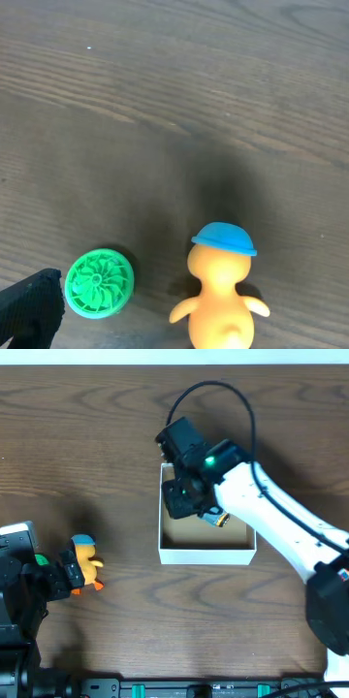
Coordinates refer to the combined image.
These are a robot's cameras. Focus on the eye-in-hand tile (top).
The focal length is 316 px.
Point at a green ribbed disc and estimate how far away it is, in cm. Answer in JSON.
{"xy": [99, 284], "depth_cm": 24.1}
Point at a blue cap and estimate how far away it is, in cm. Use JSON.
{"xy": [225, 237], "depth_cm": 24.9}
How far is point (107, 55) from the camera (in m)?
0.379
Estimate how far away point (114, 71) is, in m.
0.370
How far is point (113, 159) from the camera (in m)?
0.319
